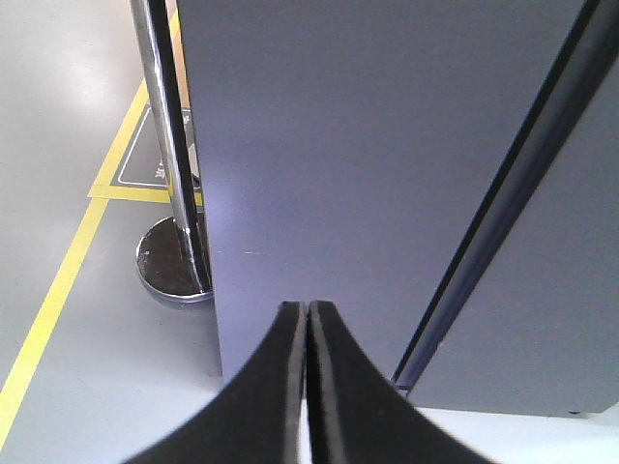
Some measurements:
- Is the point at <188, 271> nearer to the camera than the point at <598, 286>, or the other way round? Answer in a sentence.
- Between the point at <188, 271> and the point at <598, 286>, the nearer to the camera turns out to be the point at <598, 286>.
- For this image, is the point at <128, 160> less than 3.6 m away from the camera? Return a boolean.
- true
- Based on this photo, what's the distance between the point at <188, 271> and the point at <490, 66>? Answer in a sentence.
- The actual distance between the point at <188, 271> and the point at <490, 66> is close to 1.05 m.
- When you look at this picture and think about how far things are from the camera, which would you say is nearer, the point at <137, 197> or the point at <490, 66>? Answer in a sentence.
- Depth-wise, of the point at <137, 197> and the point at <490, 66>, the nearer is the point at <490, 66>.
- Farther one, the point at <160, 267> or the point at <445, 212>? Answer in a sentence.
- Of the pair the point at <160, 267> and the point at <445, 212>, the one farther out is the point at <160, 267>.
